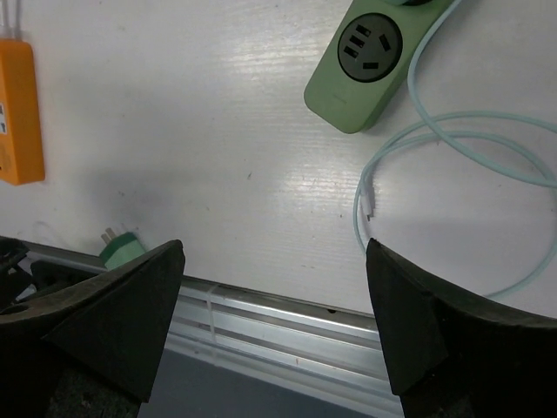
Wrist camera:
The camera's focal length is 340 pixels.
After a left-right flip of the image, is the green power strip near 361,61 to the right or left of the orange block near 19,113?
left
Sideways bump of the green power strip near 361,61 with the gripper: trailing edge is right or left, camera view?
left
To drag the orange block near 19,113 away from the centre of the photo, which way should it be pulled, left or right?
left
